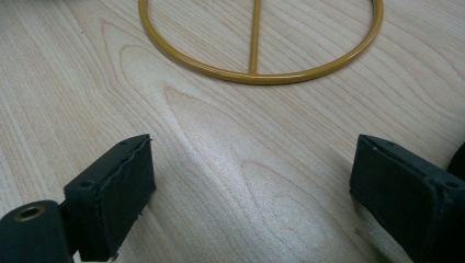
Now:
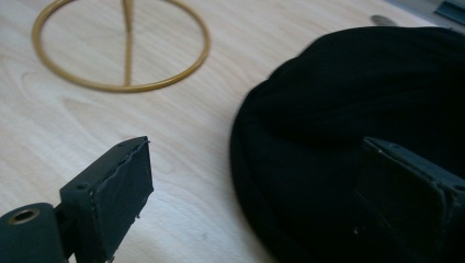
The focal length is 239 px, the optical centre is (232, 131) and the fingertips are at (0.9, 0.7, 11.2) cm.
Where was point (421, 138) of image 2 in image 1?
out of view
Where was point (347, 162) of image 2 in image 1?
out of view
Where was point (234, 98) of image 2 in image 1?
[432, 111]
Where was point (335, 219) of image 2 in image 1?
out of view
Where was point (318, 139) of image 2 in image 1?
out of view
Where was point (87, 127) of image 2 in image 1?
[189, 136]
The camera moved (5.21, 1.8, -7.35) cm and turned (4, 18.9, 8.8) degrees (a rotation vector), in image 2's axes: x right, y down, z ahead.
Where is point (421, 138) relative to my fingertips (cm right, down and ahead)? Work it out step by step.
In image 1: out of view, so can't triangulate
Depth by eye ≈ 10.6 cm
Right of the camera = (x − centre x) × depth / focal length = (421 − 232) × 10.6 / 239 = 8.4 cm
Down from the camera = (y − centre y) × depth / focal length = (138 − 131) × 10.6 / 239 = 0.3 cm
From the fingertips = (right, down, depth) − fingertips = (8.4, 0.3, 10.6) − (0.9, 0.7, 11.2) = (7.5, -0.4, -0.6) cm
Is that point where the fingertips would close? no
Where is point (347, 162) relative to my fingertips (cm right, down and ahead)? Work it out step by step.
In image 1: out of view, so can't triangulate
Depth by eye ≈ 11.6 cm
Right of the camera = (x − centre x) × depth / focal length = (347 − 232) × 11.6 / 239 = 5.6 cm
Down from the camera = (y − centre y) × depth / focal length = (162 − 131) × 11.6 / 239 = 1.5 cm
From the fingertips = (right, down, depth) − fingertips = (5.6, 1.5, 11.6) − (0.9, 0.7, 11.2) = (4.7, 0.8, 0.4) cm
Is that point where the fingertips would close? maybe
